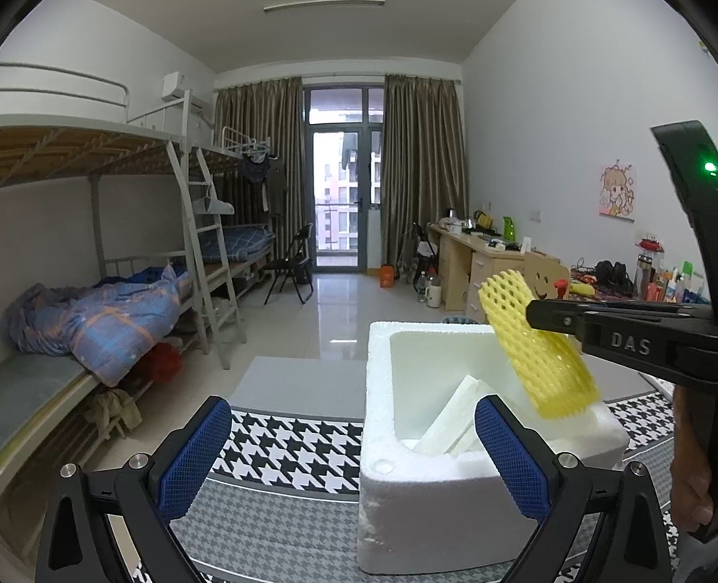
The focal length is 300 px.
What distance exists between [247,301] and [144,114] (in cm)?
207.3

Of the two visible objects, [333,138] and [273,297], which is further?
[333,138]

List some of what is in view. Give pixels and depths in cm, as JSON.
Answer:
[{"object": "foam box", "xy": [446, 501], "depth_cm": 11.3}]

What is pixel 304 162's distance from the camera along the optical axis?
346.9cm

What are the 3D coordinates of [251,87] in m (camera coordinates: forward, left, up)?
(3.094, 1.422, 2.800)

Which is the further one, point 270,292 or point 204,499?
point 270,292

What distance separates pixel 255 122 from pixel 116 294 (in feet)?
10.129

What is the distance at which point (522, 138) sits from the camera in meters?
2.001

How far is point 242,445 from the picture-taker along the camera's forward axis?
0.988ft

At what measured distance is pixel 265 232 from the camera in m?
3.367

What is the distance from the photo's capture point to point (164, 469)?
0.184 feet

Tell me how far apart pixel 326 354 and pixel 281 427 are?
1645 mm

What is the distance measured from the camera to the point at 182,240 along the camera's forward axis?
288.5 cm

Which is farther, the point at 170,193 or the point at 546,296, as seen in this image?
the point at 170,193

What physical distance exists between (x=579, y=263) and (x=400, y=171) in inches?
98.65

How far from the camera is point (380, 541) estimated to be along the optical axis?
0.424ft

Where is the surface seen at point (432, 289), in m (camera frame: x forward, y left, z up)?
(2.769, -0.706, 0.020)

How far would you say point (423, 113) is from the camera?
321.1 cm
